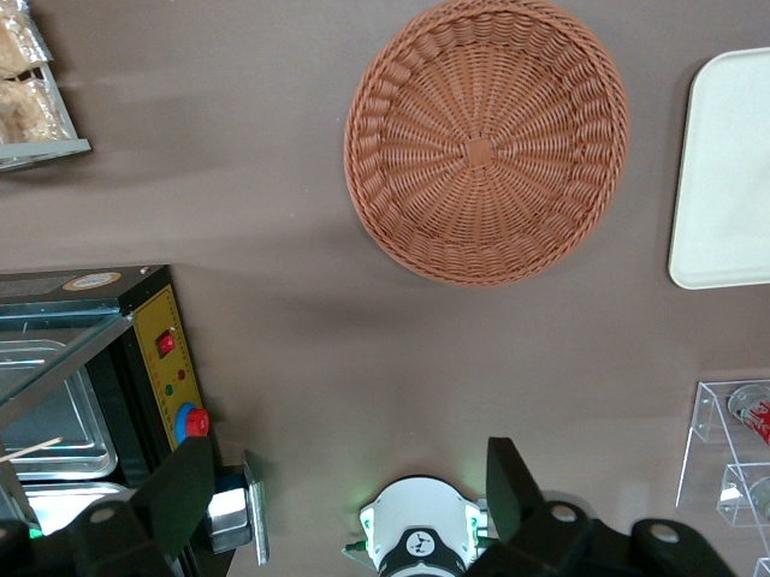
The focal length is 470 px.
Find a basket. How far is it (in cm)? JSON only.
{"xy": [487, 126], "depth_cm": 51.4}
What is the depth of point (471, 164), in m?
0.530
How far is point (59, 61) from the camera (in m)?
0.516
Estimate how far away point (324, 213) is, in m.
0.570
